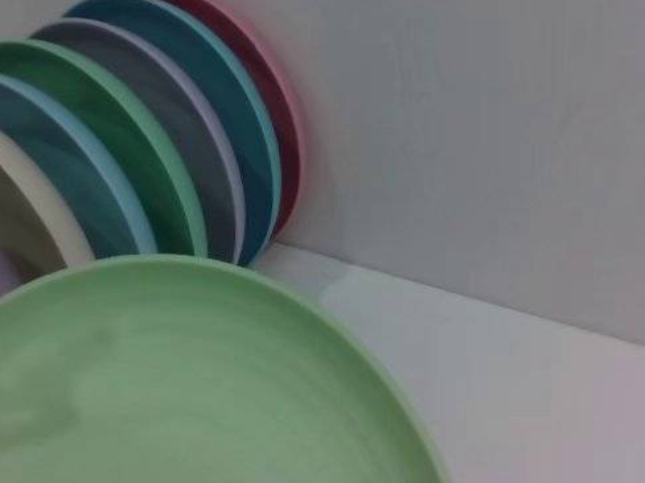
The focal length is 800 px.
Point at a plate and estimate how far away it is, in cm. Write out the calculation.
Location: (142, 66)
Opposite edges: (79, 19), (244, 222)
Apparent span = √((244 − 79)² + (222 − 19)²) = 262 px
Physical span ≈ 14.5 cm
Distance = focal length × physical span ÷ apparent span = 800 × 14.5 ÷ 262 = 44.3 cm
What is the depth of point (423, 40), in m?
0.431
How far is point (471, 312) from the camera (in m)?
0.499
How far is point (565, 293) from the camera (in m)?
0.470
